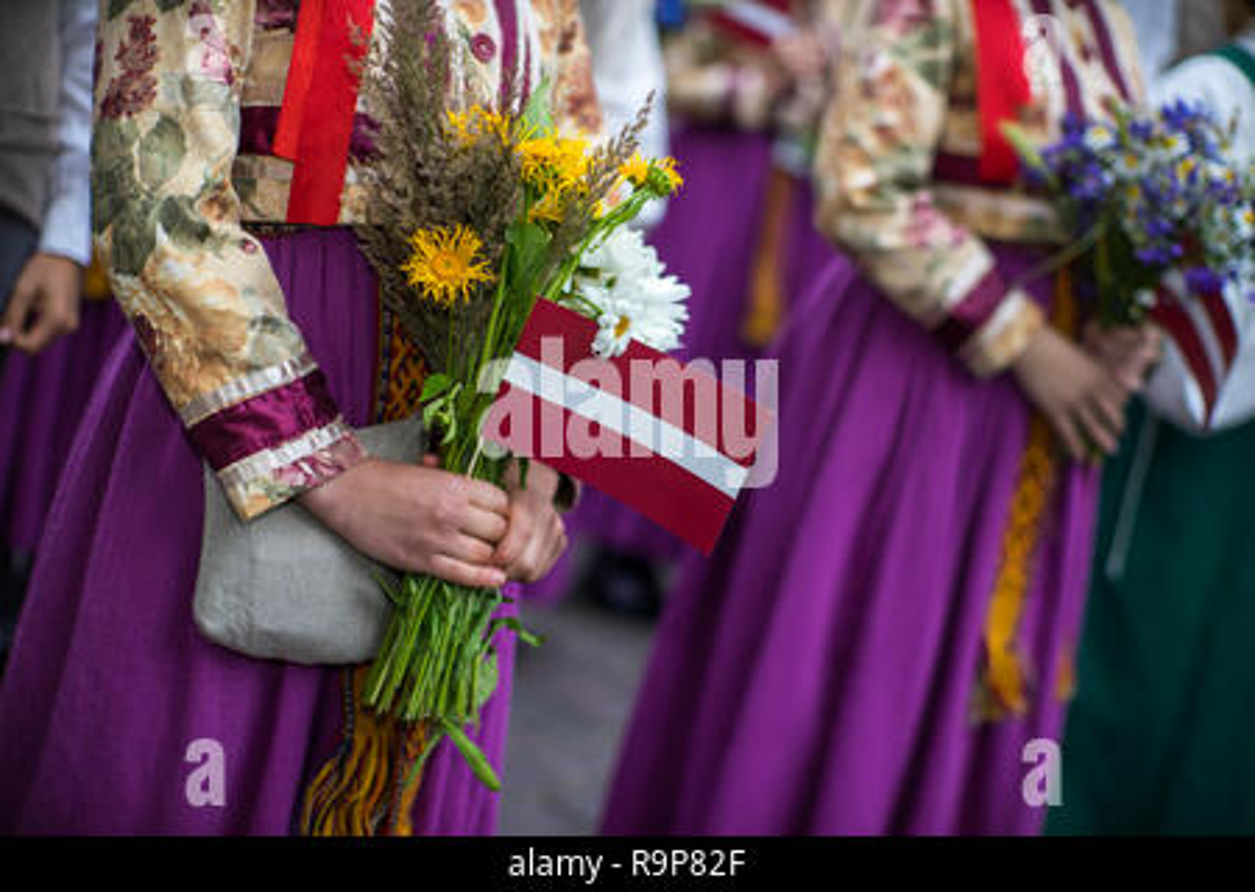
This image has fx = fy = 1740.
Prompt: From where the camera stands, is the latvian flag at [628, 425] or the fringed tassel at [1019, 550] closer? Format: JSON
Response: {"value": "latvian flag"}

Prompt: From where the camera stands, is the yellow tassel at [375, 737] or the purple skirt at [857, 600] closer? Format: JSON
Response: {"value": "yellow tassel"}

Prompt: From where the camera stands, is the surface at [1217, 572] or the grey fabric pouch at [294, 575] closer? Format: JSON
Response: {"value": "grey fabric pouch at [294, 575]"}

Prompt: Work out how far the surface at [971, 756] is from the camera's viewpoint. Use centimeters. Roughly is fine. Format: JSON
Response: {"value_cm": 208}

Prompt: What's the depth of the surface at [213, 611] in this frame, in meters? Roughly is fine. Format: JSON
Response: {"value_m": 1.30}

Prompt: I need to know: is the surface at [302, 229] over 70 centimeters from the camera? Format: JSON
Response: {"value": true}

